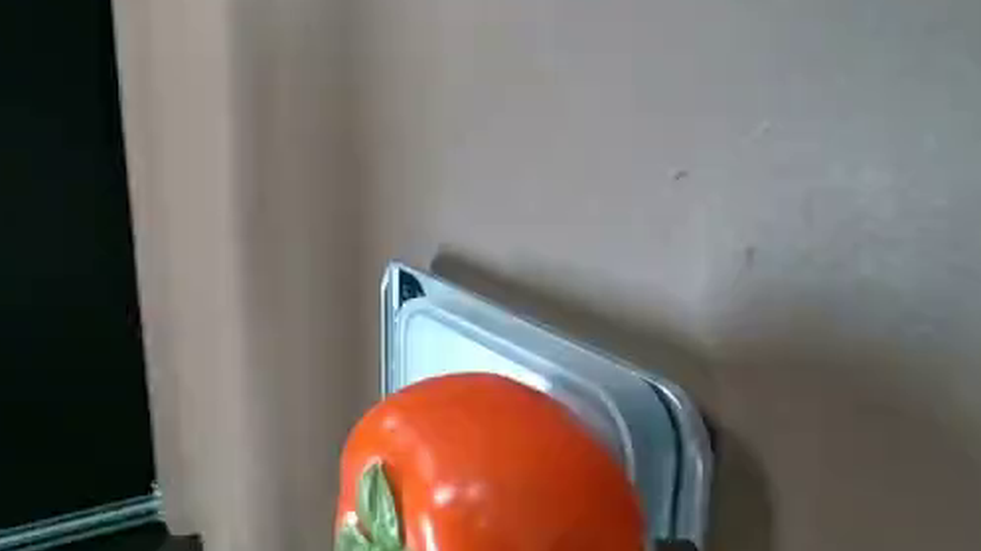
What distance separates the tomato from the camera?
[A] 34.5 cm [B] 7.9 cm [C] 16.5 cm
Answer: C
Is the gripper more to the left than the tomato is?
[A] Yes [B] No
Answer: A
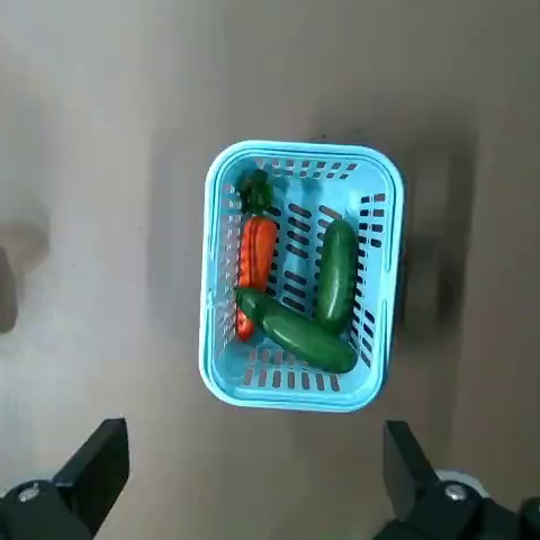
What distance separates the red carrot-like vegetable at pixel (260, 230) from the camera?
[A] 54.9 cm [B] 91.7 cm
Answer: A
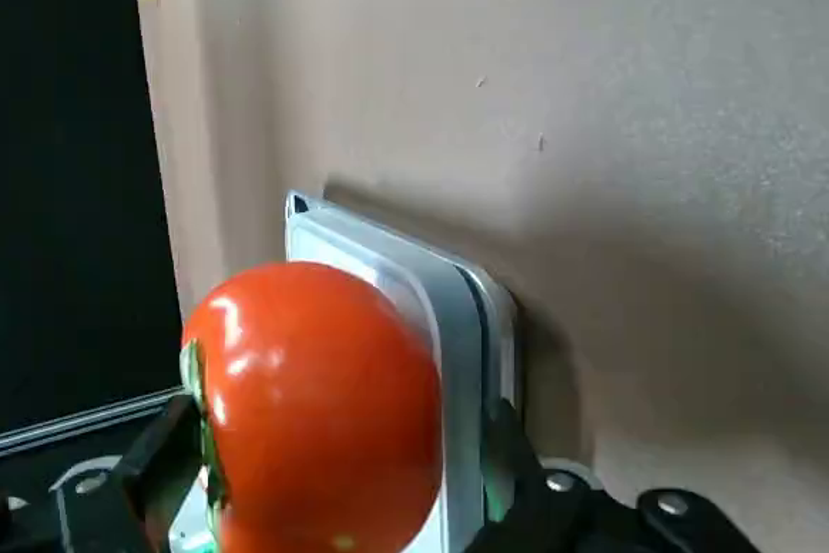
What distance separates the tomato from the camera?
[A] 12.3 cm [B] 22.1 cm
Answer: A
